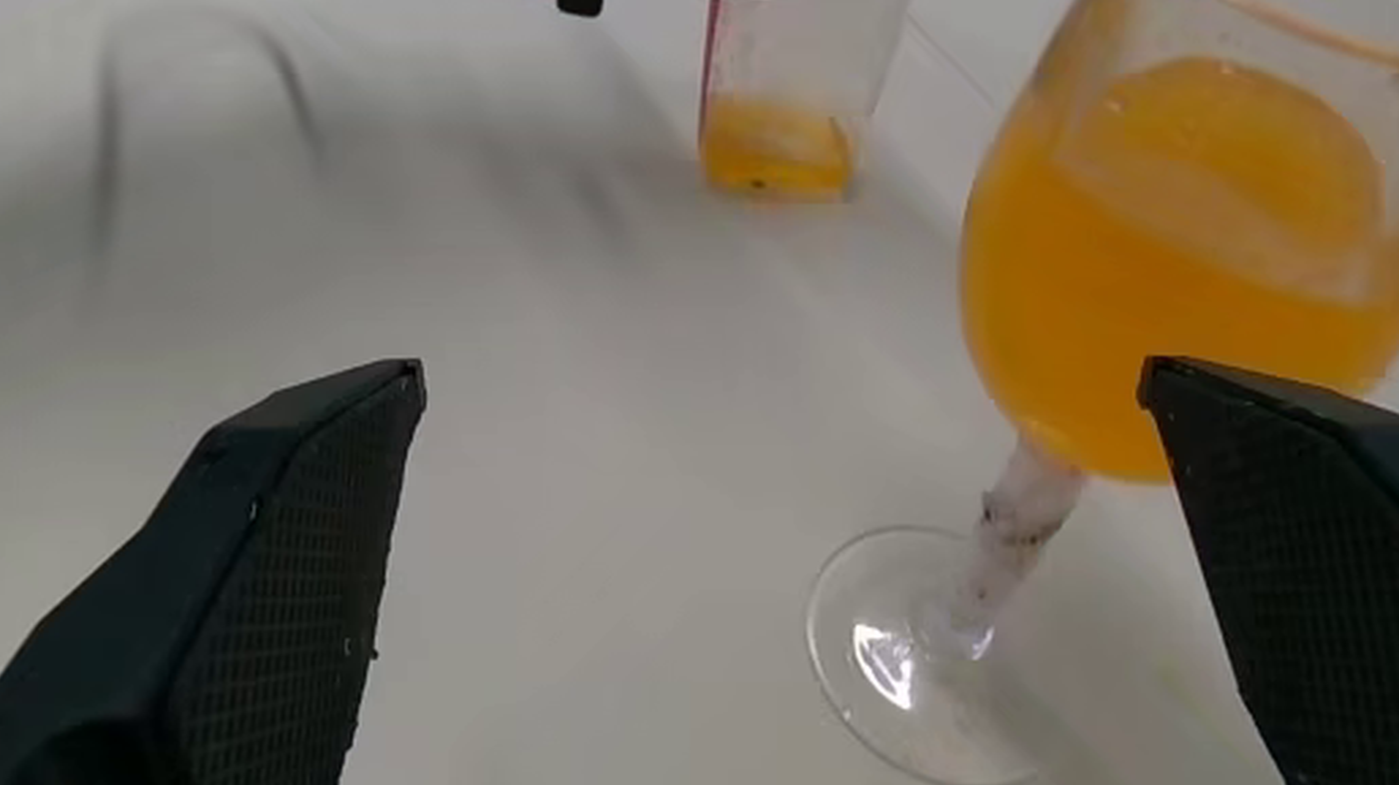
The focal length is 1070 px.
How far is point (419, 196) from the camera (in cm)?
35.0
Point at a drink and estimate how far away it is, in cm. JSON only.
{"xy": [1193, 215], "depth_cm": 14.1}
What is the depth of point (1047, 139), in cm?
15.5
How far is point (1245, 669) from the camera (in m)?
0.086
